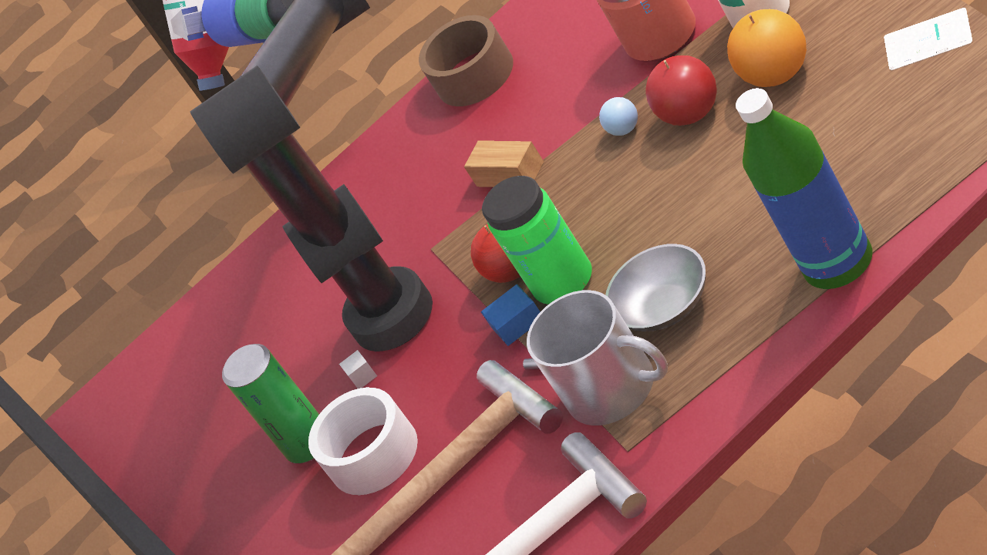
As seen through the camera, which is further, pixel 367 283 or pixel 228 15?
pixel 228 15

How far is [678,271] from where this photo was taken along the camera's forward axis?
2508 mm

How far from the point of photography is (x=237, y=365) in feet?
8.233

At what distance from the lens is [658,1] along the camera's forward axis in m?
2.691

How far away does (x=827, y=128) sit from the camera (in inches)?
100.78

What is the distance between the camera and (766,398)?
7.751ft

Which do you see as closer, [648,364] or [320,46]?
[648,364]

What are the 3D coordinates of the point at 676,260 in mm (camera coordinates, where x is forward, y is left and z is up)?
(2508, -177, 17)

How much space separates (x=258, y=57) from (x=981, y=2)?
4.590 feet

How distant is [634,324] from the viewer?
8.140 ft

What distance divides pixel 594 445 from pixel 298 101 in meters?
1.767

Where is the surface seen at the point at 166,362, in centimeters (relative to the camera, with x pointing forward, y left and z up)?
(278.0, 35.1, -9.1)

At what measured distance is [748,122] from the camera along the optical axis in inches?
90.37

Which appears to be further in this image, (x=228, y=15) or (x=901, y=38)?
(x=228, y=15)

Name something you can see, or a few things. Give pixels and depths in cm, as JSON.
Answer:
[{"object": "card", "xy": [928, 38], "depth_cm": 257.9}]

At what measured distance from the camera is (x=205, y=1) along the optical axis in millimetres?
2887

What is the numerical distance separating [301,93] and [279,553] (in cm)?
168.2

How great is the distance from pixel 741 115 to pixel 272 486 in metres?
0.631
